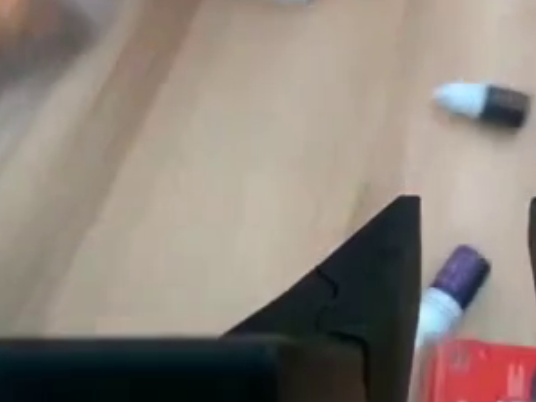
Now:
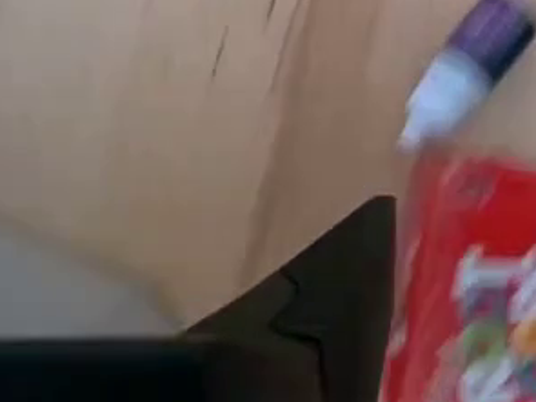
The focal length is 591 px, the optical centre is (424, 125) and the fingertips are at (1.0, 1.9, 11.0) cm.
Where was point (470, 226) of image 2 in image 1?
[460, 383]
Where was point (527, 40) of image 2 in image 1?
[486, 274]
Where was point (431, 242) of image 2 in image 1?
[437, 396]
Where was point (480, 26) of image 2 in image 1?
[456, 263]
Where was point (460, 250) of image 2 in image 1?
[455, 400]
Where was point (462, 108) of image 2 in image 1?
[447, 320]
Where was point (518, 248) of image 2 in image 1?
[491, 399]
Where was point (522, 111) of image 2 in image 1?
[484, 327]
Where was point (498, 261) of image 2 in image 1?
out of view
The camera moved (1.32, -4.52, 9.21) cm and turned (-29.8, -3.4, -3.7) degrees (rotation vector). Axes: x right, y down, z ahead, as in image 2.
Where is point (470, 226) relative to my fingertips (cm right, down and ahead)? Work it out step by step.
Match in image 1: (460, 383)
Lens distortion: small
Corrected for the turn = (460, 383) rotated by (29.8, 3.4, 3.7) degrees = (486, 64)
Parallax in y = 64 - 226 = -162 px
Pixels from centre = 64 - 125 = -61 px
Depth = (focal length * move down - pixels from centre * move ahead) / parallax = (591 * (-4.52) - (-61) * 9.21) / (-162) = (-2671.32 - (-561.81)) / (-162) = -2109.51 / (-162) = 13.0 cm
Right of the camera = (x - centre x) * depth / focal length = (470 - 424) * 13.0 / 591 = 1.0 cm
Down from the camera = (y - centre y) * depth / focal length = (226 - 125) * 13.0 / 591 = 2.2 cm
Offset = (right, down, depth) - fingertips = (1.0, 2.2, 13.0) - (1.0, 1.9, 11.0) = (0.0, 0.3, 2.0) cm
Between the fingers? no
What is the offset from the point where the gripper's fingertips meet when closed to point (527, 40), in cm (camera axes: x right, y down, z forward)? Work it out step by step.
Match in image 1: (486, 274)
Lens distortion: small
Corrected for the turn = (486, 274) rotated by (29.8, 3.4, 3.7) degrees = (523, -35)
Parallax in y = -35 - 40 = -75 px
Pixels from centre = -35 - 125 = -160 px
Depth = (focal length * move down - pixels from centre * move ahead) / parallax = (591 * (-4.52) - (-160) * 9.21) / (-75) = (-2671.32 - (-1473.6)) / (-75) = -1197.72 / (-75) = 16.0 cm
Right of the camera = (x - centre x) * depth / focal length = (527 - 424) * 16.0 / 591 = 2.8 cm
Down from the camera = (y - centre y) * depth / focal length = (40 - 125) * 16.0 / 591 = -2.3 cm
Offset = (right, down, depth) - fingertips = (2.8, -2.3, 16.0) - (1.0, 1.9, 11.0) = (1.8, -4.2, 5.0) cm
Between the fingers? no
